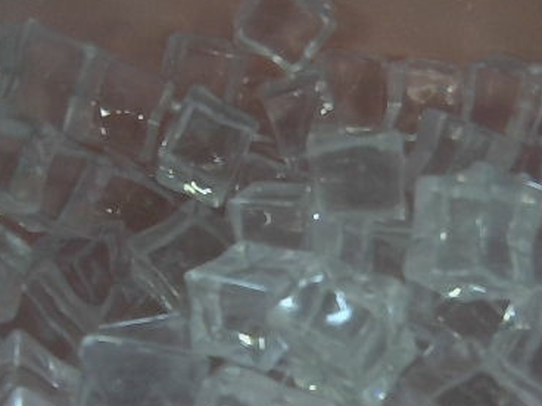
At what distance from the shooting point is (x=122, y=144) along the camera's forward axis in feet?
0.648

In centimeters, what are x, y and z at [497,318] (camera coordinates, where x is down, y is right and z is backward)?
(2.6, 5.0, -14.8)

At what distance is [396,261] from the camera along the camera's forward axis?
0.155 m

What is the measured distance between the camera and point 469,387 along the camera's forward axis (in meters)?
0.140

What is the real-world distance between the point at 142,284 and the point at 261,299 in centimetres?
5.3

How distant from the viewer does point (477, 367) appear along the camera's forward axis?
14.3cm

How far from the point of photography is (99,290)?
0.186m

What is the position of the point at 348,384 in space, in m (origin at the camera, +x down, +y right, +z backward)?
(0.038, 0.016, -0.140)

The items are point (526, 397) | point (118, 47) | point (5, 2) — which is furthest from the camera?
point (118, 47)

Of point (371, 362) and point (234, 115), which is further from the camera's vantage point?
point (234, 115)

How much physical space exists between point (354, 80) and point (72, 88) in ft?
0.268

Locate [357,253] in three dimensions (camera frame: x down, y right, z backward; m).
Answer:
(0.012, 0.020, -0.156)

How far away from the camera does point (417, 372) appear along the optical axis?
0.144 meters

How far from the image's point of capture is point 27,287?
0.545 ft

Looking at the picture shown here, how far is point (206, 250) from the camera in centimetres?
19.0

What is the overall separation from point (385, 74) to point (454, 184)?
69 millimetres

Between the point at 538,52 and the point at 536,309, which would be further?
the point at 538,52

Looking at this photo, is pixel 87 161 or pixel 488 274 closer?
pixel 488 274

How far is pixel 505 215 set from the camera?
0.495ft

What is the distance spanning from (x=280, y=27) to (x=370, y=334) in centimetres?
11.0

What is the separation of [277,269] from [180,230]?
0.048 m

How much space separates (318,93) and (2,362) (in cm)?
11.3

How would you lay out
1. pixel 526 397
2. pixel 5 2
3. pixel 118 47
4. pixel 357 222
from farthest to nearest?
1. pixel 118 47
2. pixel 5 2
3. pixel 357 222
4. pixel 526 397
